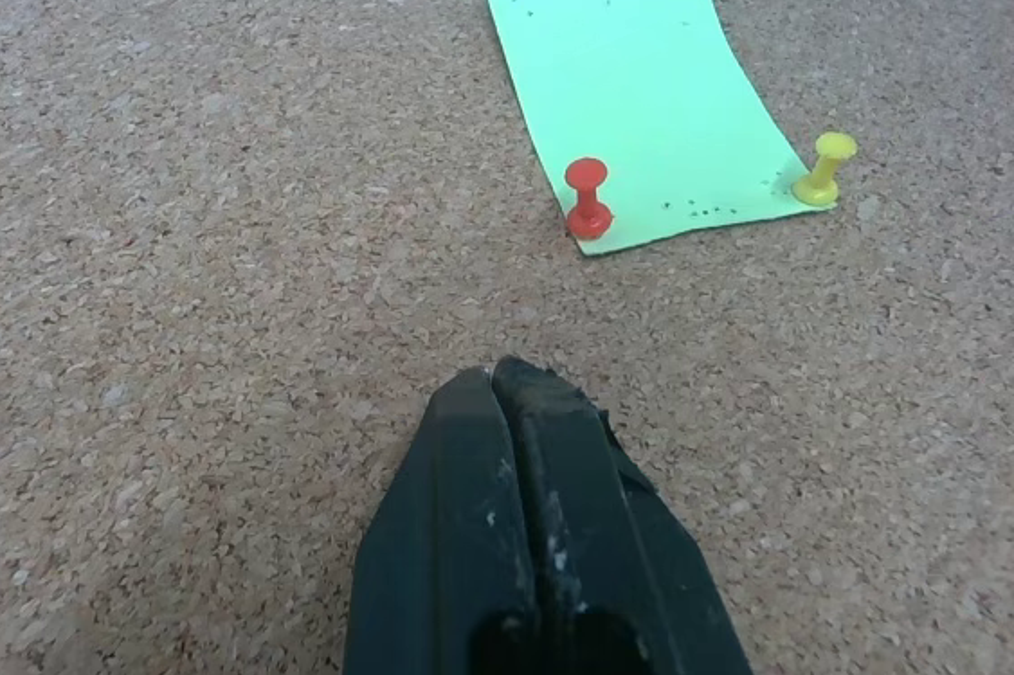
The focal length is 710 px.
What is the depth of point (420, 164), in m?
0.132
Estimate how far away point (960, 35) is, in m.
0.174
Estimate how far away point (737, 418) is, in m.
0.107
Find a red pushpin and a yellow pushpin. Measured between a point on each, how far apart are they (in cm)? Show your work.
Red pushpin: at (586, 197), depth ~ 11.8 cm
Yellow pushpin: at (829, 168), depth ~ 12.9 cm
Difference in the image plane ~ 4.8 cm
Depth difference = 12.9 - 11.8 = 1.1 cm
Total distance = sqrt(difference in the image plane**2 + depth difference**2) = sqrt(4.8**2 + 1.1**2) = 4.9 cm
